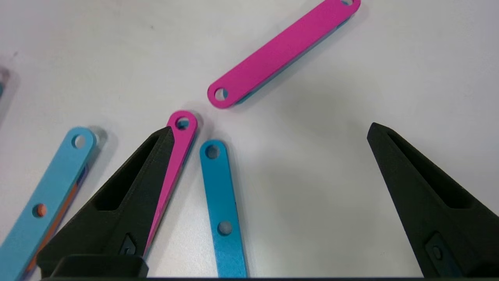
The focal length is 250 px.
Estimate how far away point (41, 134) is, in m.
0.181
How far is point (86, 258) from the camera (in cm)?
6.1
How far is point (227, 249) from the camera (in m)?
0.161
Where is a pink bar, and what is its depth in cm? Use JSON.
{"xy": [274, 56], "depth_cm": 17.3}
